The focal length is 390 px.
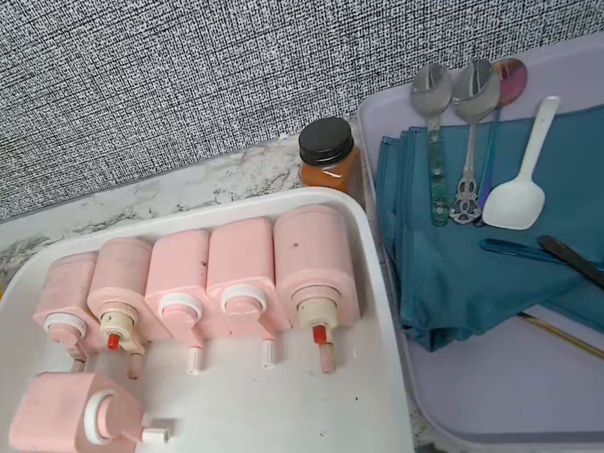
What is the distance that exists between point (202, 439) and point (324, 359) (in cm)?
11.4

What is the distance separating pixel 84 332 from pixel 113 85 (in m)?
0.330

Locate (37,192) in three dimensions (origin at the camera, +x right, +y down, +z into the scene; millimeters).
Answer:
(-447, -55, 588)

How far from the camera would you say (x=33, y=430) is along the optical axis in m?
0.233

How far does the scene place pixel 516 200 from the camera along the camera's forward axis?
370mm

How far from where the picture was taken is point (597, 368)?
0.933 feet

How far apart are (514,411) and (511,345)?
0.142 feet

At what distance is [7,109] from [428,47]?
1.869ft

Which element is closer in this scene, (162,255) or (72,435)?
(72,435)

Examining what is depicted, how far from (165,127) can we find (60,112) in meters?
0.152

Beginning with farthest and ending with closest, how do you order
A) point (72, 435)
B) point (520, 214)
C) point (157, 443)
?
point (520, 214)
point (157, 443)
point (72, 435)

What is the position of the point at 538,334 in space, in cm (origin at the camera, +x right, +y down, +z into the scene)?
(16.1, 7.3, 30.4)

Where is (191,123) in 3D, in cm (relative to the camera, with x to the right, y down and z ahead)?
(-16.2, -13.6, 54.8)

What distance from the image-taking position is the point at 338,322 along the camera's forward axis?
0.970ft

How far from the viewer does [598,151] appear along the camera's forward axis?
391 millimetres

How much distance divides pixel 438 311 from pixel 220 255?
0.166 meters

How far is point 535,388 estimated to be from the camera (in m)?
0.282

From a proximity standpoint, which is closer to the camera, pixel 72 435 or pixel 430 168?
pixel 72 435

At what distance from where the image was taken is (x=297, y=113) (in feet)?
1.818

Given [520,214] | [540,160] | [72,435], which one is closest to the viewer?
[72,435]

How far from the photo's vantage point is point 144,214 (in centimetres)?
50.0

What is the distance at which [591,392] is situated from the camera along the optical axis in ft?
0.905

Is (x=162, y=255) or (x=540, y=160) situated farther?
(x=540, y=160)
